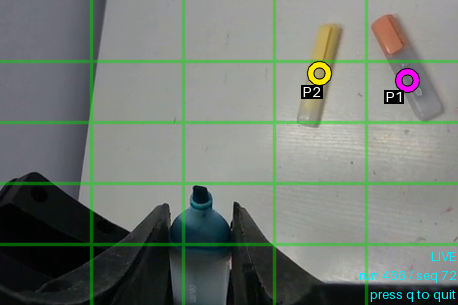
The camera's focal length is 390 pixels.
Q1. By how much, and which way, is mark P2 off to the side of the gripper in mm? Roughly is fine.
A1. right: 124

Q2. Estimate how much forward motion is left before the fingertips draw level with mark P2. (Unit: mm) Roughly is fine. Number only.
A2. 289

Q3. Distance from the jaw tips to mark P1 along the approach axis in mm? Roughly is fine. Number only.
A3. 233

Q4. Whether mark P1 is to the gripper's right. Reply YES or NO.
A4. YES

